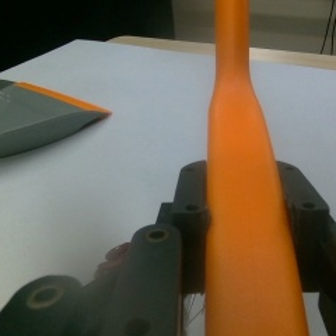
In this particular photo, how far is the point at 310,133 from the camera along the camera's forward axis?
0.789 feet

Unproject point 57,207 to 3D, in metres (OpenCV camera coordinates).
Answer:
(-0.076, 0.028, 0.227)

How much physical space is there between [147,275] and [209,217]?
0.092ft

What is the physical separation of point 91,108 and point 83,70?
0.135 meters

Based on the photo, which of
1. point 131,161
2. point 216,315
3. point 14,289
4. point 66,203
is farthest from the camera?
point 131,161

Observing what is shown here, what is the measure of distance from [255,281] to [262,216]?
0.018 meters

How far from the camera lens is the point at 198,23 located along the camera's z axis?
149.0 centimetres

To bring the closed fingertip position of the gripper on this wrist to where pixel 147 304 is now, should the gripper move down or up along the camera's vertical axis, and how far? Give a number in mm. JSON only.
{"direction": "down", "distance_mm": 16}

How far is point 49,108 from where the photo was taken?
1.151 ft

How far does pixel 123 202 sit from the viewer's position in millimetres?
219

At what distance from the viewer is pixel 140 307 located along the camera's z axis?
51 millimetres

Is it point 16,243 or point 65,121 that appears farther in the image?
point 65,121

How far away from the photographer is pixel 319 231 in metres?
0.072

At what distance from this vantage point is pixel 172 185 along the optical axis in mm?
222

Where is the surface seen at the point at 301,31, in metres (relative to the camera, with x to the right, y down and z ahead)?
(0.571, -0.586, 1.232)

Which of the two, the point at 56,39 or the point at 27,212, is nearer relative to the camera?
the point at 27,212

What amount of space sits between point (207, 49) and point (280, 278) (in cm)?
47.2

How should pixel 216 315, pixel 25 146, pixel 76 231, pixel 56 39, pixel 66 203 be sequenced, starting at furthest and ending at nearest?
pixel 56 39
pixel 25 146
pixel 66 203
pixel 76 231
pixel 216 315

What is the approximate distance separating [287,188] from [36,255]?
0.546 feet

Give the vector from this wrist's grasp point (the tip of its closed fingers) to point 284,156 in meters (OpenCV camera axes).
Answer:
(0.066, -0.015, 0.115)

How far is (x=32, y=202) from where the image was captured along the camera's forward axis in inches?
9.35

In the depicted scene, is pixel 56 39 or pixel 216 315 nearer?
pixel 216 315

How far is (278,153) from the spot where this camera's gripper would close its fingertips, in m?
0.135

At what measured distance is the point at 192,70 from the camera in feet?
1.257

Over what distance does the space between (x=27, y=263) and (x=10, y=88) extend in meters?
0.286

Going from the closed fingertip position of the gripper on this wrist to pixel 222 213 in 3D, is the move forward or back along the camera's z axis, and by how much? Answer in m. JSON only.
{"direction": "back", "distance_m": 0.028}

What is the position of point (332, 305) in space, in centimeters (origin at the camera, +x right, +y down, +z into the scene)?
(3.7, 3.1, 6.3)
